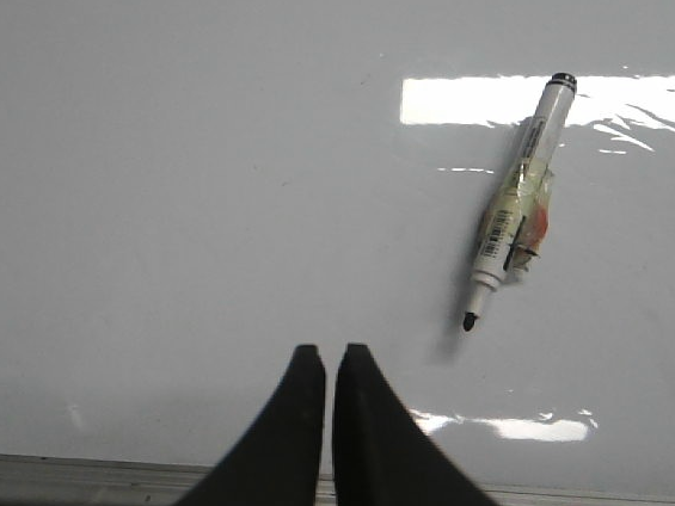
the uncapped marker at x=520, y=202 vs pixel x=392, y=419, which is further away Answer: The uncapped marker at x=520, y=202
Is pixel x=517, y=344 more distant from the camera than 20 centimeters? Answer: Yes
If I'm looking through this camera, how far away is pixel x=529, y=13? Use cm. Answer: 32.6 centimeters
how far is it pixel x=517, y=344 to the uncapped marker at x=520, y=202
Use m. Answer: 0.066 meters
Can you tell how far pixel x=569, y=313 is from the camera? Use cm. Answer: 28.2 centimeters
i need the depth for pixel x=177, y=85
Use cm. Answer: 30.9 centimeters
